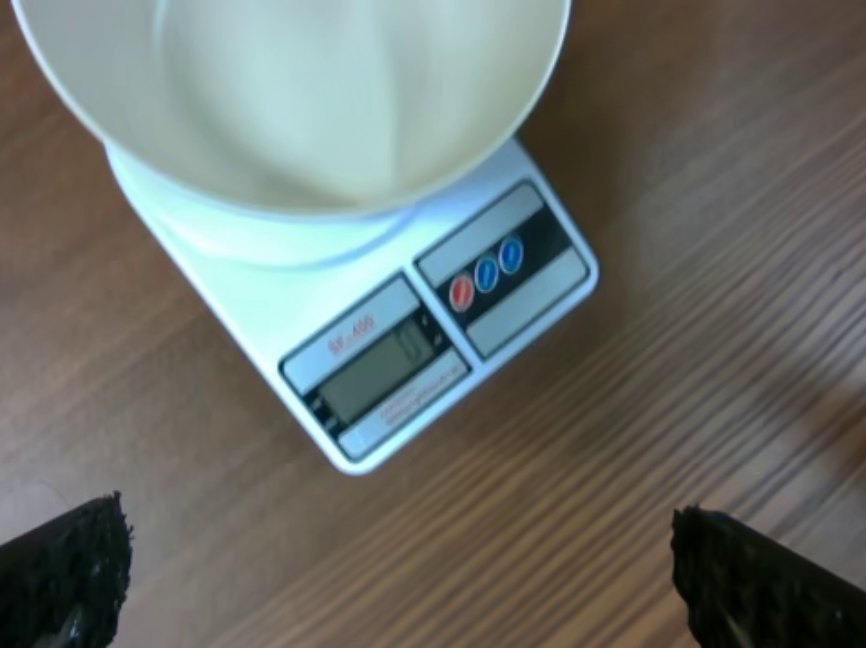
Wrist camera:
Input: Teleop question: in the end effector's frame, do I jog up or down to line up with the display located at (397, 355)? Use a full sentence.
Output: To aim directly at the display located at (397, 355), the end effector must shift, in its own frame, down.
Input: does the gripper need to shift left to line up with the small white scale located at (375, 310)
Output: Yes.
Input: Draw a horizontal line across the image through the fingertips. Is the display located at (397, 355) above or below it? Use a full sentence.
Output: In the image, the display located at (397, 355) is above the fingertips.
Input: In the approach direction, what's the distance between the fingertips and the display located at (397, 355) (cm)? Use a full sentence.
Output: Counting only the direction the gripper points, the display located at (397, 355) is ahead of the jaw tips by 15 cm.
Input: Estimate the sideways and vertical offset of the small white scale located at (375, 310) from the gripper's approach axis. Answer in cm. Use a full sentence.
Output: The in-plane displacement from the gripper axis to the small white scale located at (375, 310) amounts to 2 cm to the left and 3 cm down.
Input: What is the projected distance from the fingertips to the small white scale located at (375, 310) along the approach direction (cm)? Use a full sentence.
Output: The approach-axis offset between the TCP and the small white scale located at (375, 310) is 16 cm.
